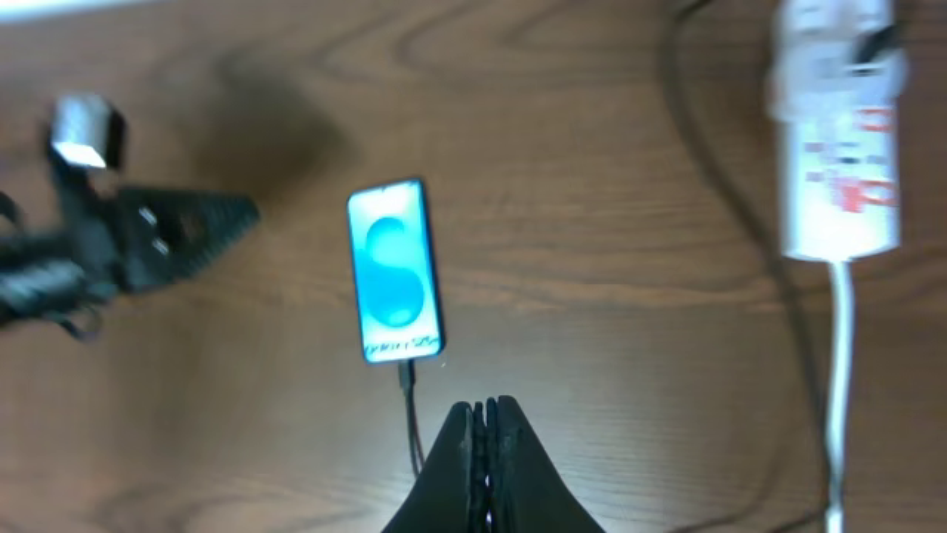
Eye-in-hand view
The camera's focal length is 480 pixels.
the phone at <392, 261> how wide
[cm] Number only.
7.6
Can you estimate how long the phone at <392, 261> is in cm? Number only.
15.8
